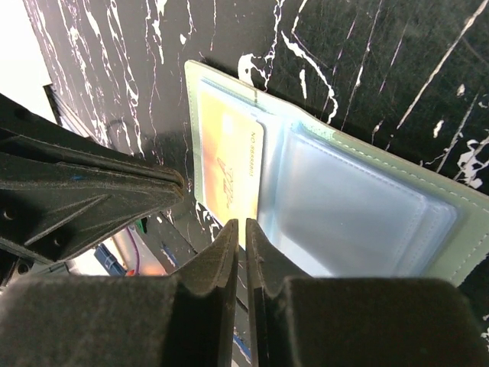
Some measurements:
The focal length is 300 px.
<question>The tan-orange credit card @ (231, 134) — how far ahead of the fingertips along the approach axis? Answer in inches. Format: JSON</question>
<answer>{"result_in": 1.7}</answer>
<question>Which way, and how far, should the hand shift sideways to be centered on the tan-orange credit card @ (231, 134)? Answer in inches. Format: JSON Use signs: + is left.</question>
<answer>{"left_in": 0.2}</answer>
